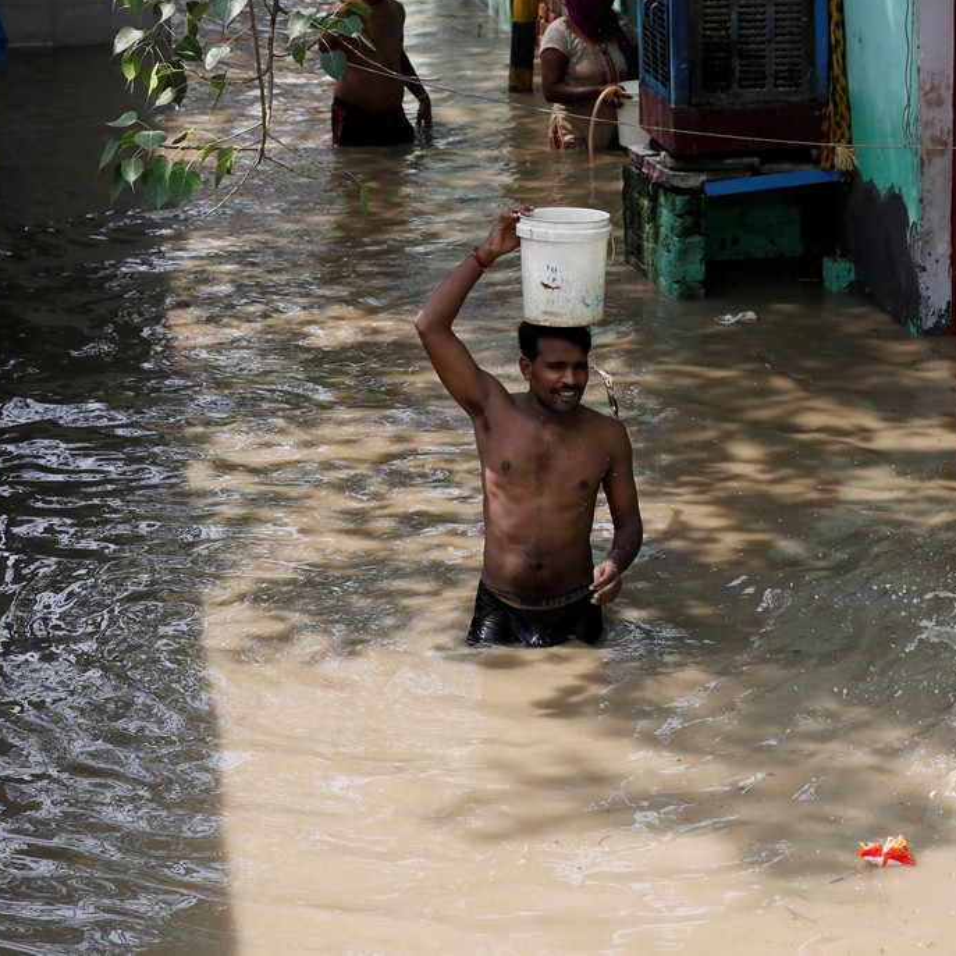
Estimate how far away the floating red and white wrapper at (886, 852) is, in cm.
501.2
